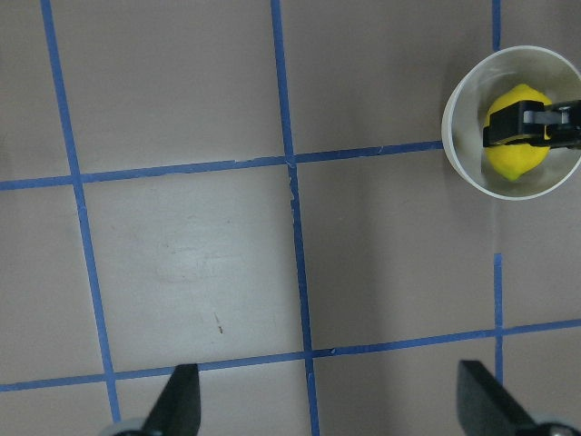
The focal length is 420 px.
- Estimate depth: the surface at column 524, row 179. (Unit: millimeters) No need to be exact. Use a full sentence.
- The depth at the surface at column 524, row 179 is 462 mm.
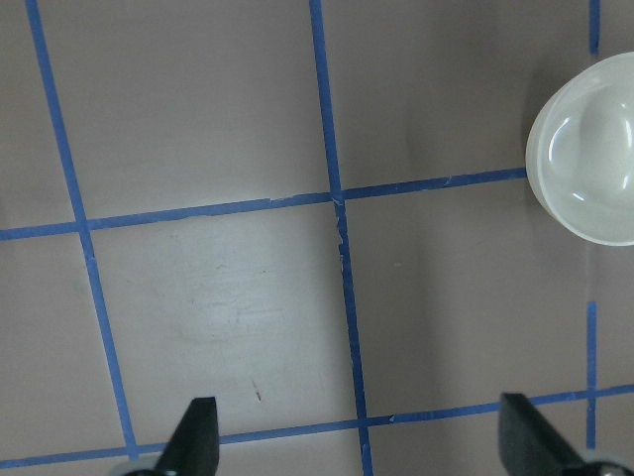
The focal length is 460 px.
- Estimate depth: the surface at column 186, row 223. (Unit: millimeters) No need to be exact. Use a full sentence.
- The depth at the surface at column 186, row 223 is 464 mm.
